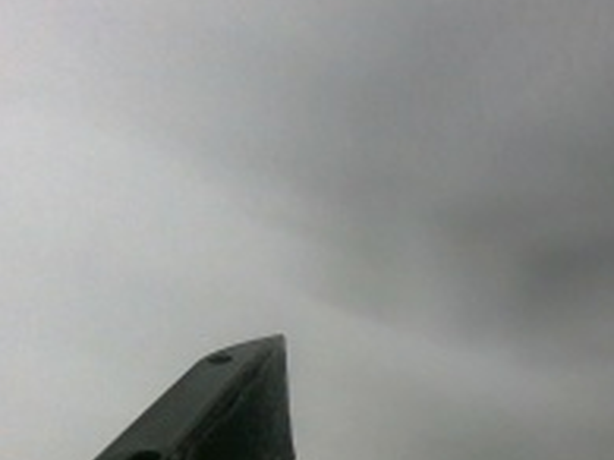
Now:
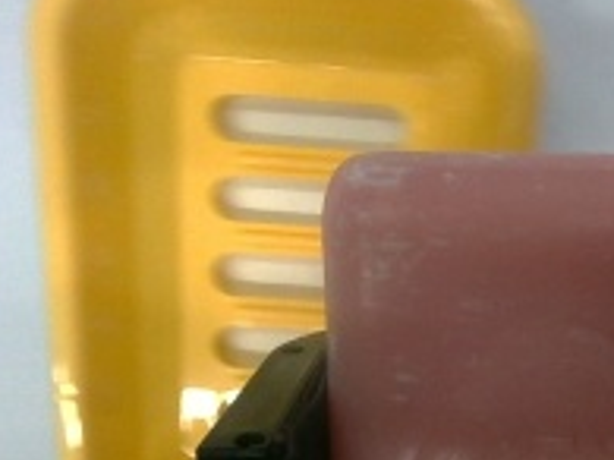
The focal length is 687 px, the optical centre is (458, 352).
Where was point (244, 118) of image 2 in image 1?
out of view
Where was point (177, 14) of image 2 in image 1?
out of view
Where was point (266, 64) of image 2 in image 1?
out of view
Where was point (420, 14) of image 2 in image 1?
out of view
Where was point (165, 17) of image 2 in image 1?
out of view
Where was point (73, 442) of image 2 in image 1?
out of view
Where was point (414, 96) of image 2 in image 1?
out of view
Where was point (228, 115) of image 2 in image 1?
out of view
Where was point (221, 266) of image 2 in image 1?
out of view
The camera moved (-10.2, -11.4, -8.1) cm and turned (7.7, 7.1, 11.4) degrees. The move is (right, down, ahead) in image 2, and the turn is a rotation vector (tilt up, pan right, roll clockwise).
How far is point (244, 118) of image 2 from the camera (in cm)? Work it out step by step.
In image 1: out of view, so can't triangulate
Estimated depth ≈ 15.0 cm
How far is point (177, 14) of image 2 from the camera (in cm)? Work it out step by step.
In image 1: out of view, so can't triangulate
Estimated depth ≈ 13.4 cm
